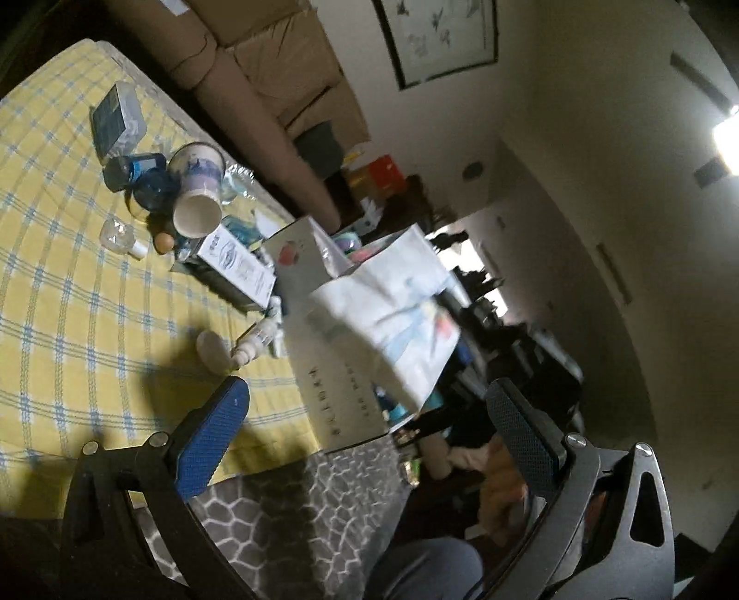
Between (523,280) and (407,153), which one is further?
(523,280)

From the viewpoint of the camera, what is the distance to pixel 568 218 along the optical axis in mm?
2391

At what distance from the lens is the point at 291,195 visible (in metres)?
1.299

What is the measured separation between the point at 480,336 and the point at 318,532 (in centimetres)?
29.9

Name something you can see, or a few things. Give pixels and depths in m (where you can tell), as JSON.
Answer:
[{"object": "open cardboard box", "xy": [323, 369], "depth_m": 0.412}, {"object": "counter", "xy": [69, 286]}]

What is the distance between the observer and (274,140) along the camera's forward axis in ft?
3.445

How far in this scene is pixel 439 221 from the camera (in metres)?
3.507

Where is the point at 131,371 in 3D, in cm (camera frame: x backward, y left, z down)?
(-16.1, 18.4, 5.7)

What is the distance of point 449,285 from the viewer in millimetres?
236

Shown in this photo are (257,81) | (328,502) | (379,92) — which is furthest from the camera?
(379,92)

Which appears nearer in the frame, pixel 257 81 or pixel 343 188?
pixel 257 81

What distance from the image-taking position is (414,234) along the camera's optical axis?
0.247 metres

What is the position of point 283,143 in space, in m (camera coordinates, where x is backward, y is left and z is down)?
(-1.154, 0.389, -0.725)

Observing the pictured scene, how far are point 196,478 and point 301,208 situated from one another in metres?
1.478

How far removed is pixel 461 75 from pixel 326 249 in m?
2.301

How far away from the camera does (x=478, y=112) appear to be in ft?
7.284

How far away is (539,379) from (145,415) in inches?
12.27

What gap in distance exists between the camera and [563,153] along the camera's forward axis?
2.236m
